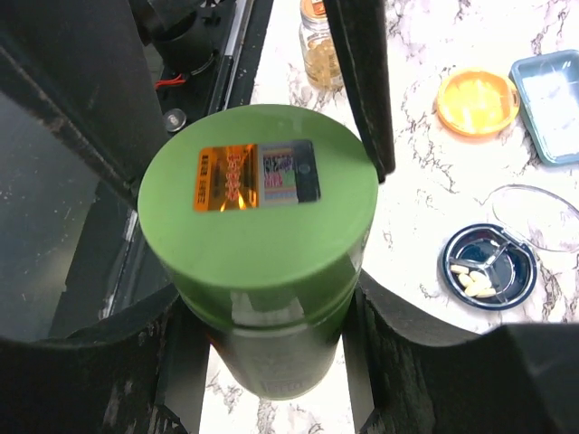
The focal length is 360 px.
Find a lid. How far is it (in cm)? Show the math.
Position in the image: (477, 101)
Opposite edges: (437, 102), (518, 102)
Apparent size = 518 - 437 = 81 px
Actual size ≈ 7.4 cm
Distance = focal length · actual size / apparent size = 360 · 7.4 / 81 = 32.9 cm
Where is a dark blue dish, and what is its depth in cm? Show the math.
Position in the image: (475, 241)
Opposite edges: (465, 302), (510, 236)
Apparent size = √((510 - 465)² + (302 - 236)²) = 80 px
Actual size ≈ 7.0 cm
Distance = focal length · actual size / apparent size = 360 · 7.0 / 80 = 31.5 cm
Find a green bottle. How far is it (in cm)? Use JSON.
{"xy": [258, 198], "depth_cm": 6.9}
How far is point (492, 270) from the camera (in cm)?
30.1
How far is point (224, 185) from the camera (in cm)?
7.2
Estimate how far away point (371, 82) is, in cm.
6.3
